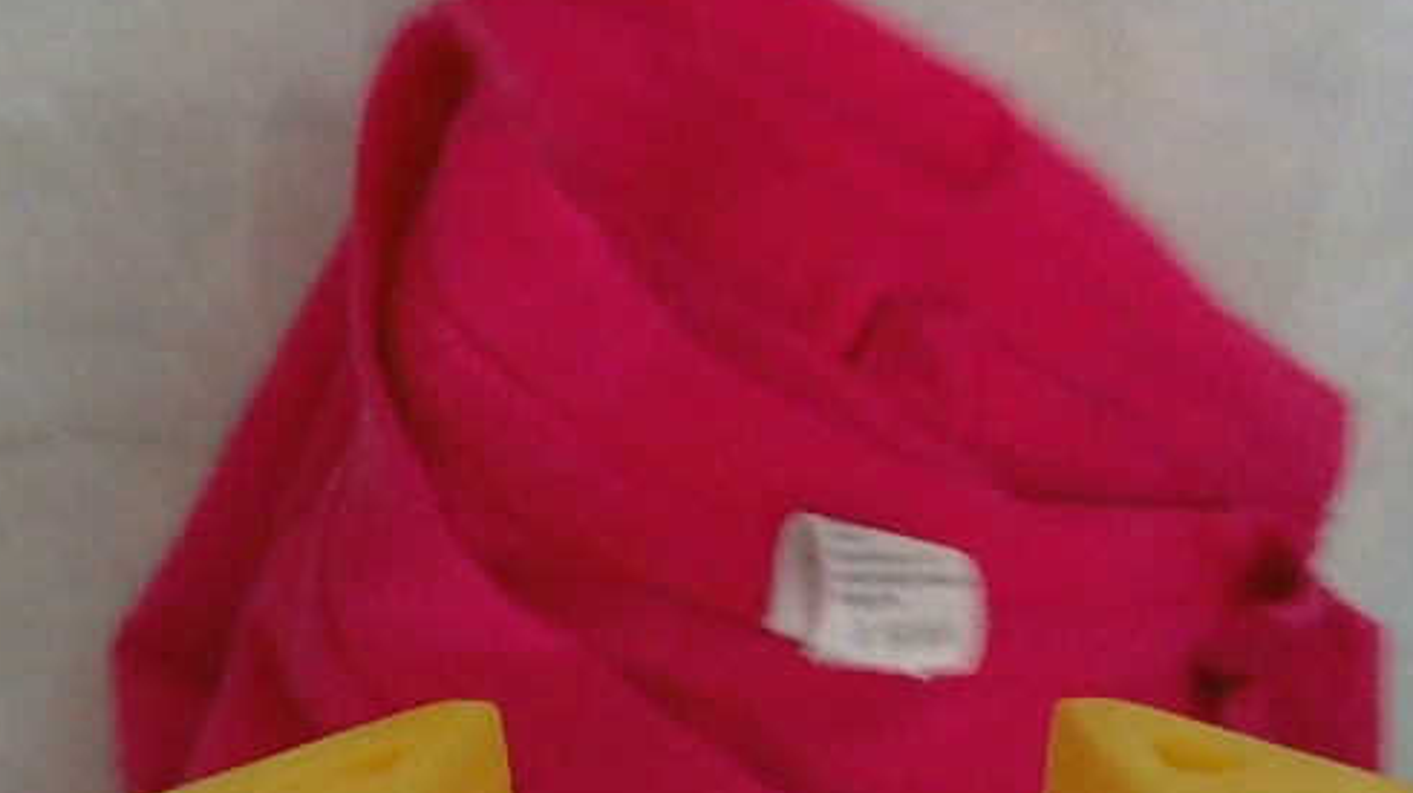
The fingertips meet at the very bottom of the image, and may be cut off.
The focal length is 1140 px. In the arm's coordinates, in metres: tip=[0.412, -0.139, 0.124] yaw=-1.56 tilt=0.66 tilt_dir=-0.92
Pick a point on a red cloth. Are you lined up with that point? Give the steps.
Red cloth: pixel (699, 263)
Where the gripper would land if lowered straight down: (567, 610)
Offset right in the image ≈ 0.032 m
Offset up in the image ≈ 0.040 m
Image right, in the arm's axes = (cos(yaw), sin(yaw)) = (cos(-1.56), sin(-1.56)) = (0.011, -1.000)
Image up, in the arm's axes = (-sin(yaw), cos(yaw)) = (1.000, 0.011)
Move = offset right × image right + offset up × image up = 0.032 × (0.011, -1.000) + 0.040 × (1.000, 0.011) = (0.040, -0.032) m
Goal = tip + move = (0.412, -0.139) + (0.040, -0.032) = (0.452, -0.171) m
Length of the move = √(0.040² + (-0.032)²) = 0.051 m
Lined up (within 0.02 m)? 0.051 ≥ 0.02, so no
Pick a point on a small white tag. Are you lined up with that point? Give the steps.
Small white tag: pixel (878, 601)
Where the gripper would land if lowered straight down: (567, 610)
Offset right in the image ≈ 0.042 m
Offset up in the image ≈ -0.004 m
Image right, in the arm's axes = (cos(yaw), sin(yaw)) = (cos(-1.56), sin(-1.56)) = (0.011, -1.000)
Image up, in the arm's axes = (-sin(yaw), cos(yaw)) = (1.000, 0.011)
Move = offset right × image right + offset up × image up = 0.042 × (0.011, -1.000) + (-0.004) × (1.000, 0.011) = (-0.004, -0.042) m
Goal = tip + move = (0.412, -0.139) + (-0.004, -0.042) = (0.408, -0.181) m
Length of the move = √((-0.004)² + (-0.042)²) = 0.042 m
Lined up (within 0.02 m)? 0.042 ≥ 0.02, so no
